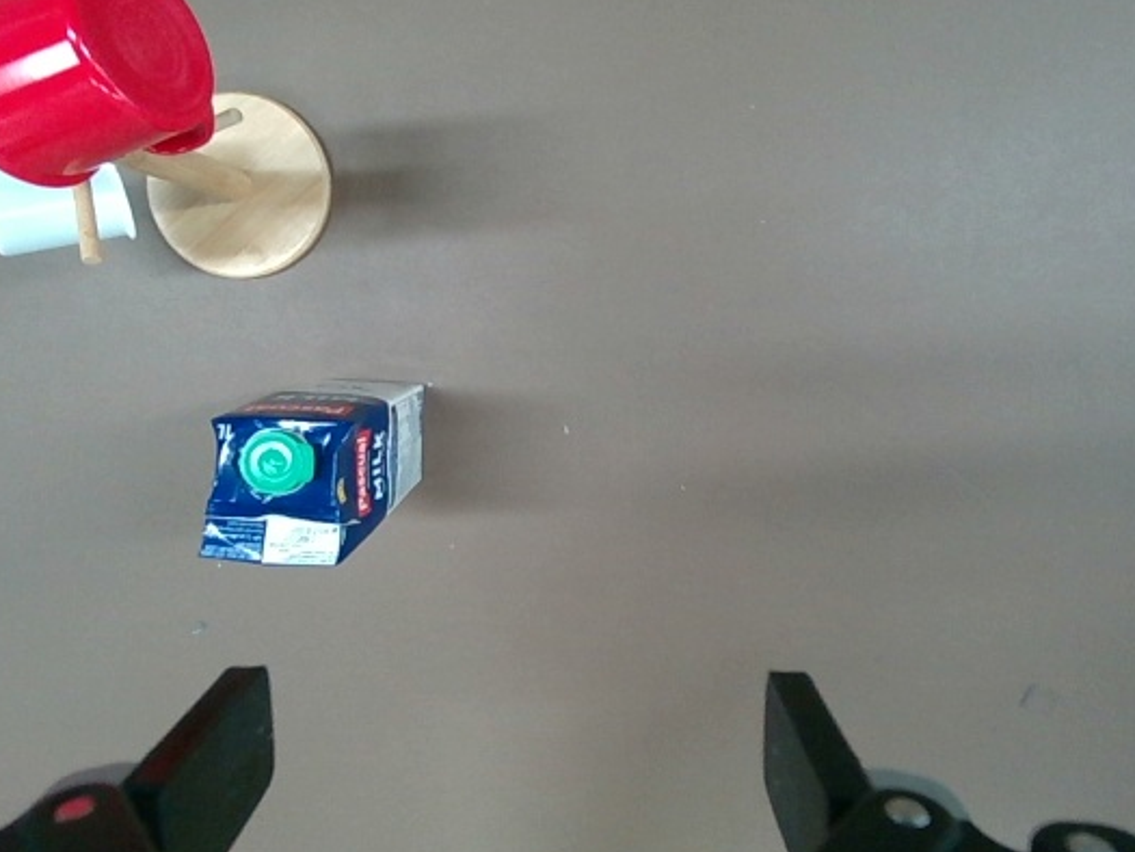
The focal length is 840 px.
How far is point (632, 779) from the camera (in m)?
0.641
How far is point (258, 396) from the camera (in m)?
0.603
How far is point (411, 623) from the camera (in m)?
0.625
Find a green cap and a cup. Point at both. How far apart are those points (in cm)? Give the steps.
Green cap: pixel (277, 459), depth: about 40.4 cm
Cup: pixel (29, 217), depth: about 42.7 cm
Gap in the image plane: about 18.4 cm
Depth gap = 42.7 - 40.4 = 2.3 cm
Distance = sqrt(gap in the image plane^2 + depth gap^2) = sqrt(18.4^2 + 2.3^2) = 18.5 cm
